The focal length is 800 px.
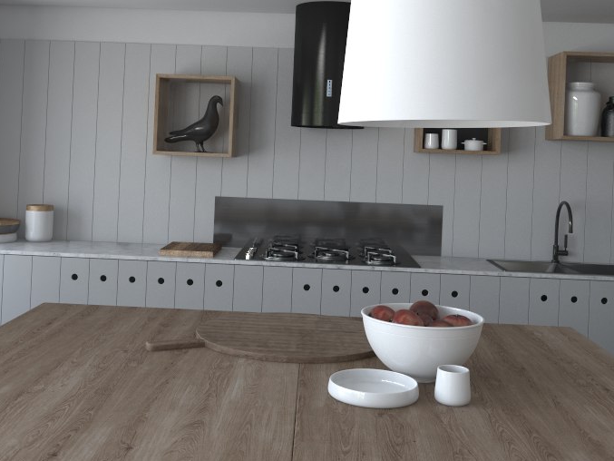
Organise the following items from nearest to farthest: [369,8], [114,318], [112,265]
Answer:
1. [369,8]
2. [114,318]
3. [112,265]

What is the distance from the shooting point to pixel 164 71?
469 centimetres

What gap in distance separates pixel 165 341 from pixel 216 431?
0.68m

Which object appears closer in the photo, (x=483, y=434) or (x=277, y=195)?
(x=483, y=434)

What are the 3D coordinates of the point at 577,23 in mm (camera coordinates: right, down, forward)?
(1583, -1214, 4645)

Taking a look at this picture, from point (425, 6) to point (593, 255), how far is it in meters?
3.59

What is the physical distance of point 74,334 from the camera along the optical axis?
95.8 inches

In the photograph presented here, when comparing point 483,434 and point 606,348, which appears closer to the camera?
point 483,434

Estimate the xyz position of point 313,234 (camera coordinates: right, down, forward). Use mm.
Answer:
(38, 21, 4770)

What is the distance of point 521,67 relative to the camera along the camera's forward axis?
60.9 inches

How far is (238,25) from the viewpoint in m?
4.67

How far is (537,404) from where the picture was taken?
6.41 feet

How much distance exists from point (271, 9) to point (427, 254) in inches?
67.0

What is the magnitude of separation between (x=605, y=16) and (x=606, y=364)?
2717 mm

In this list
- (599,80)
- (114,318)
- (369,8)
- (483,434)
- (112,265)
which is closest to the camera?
(369,8)

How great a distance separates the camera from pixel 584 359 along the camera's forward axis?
7.90 ft

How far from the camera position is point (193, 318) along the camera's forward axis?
274 cm

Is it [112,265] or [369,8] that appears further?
[112,265]

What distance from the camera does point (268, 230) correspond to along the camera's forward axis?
4.77 meters

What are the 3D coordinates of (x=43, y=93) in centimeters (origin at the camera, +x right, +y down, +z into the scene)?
(-158, -82, 471)

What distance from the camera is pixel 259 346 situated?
2314 mm

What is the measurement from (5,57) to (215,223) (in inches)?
63.5

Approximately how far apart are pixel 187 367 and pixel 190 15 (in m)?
3.05
